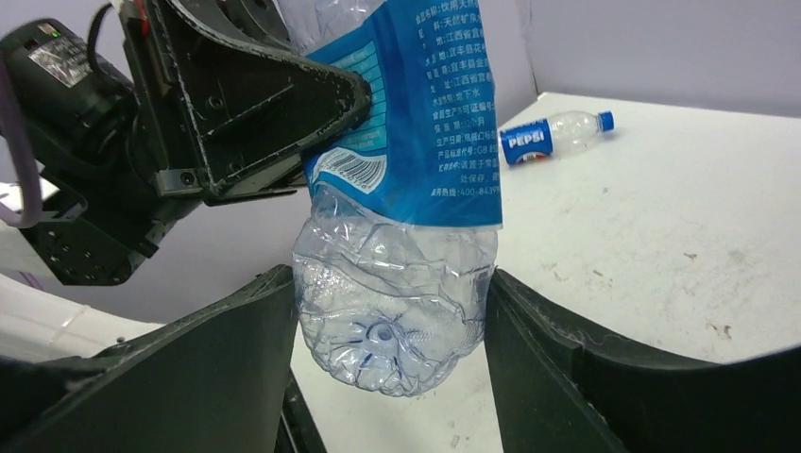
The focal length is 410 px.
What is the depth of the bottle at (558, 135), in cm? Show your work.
Real span ≈ 6.3 cm
Opposite edges: (553, 116), (563, 154)
Span in the image = √((563 - 553)² + (154 - 116)²) = 39 px
Depth = focal length · real span / span in the image = 410 · 6.3 / 39 = 66.2 cm
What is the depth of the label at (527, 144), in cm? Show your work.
Real span ≈ 5.5 cm
Opposite edges: (522, 126), (532, 158)
Span in the image = √((532 - 522)² + (158 - 126)²) = 34 px
Depth = focal length · real span / span in the image = 410 · 5.5 / 34 = 66.3 cm
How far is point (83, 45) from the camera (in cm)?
22.3
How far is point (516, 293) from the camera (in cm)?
11.2
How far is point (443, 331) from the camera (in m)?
0.122
